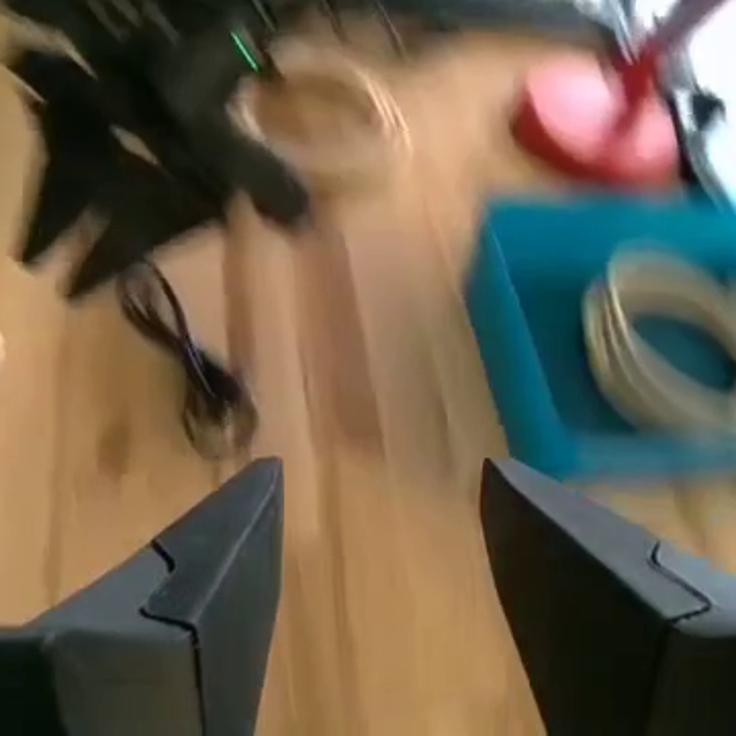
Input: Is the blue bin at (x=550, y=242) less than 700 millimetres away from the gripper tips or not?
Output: Yes
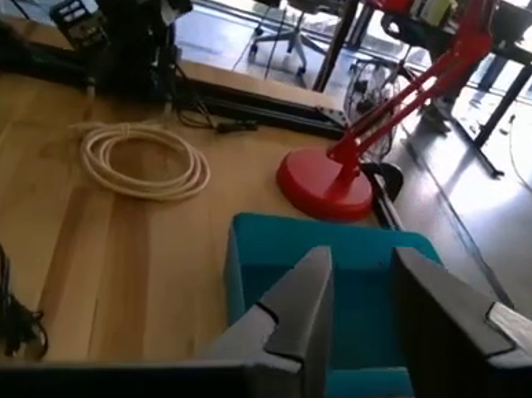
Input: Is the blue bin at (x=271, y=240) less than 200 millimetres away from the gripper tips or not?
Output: No
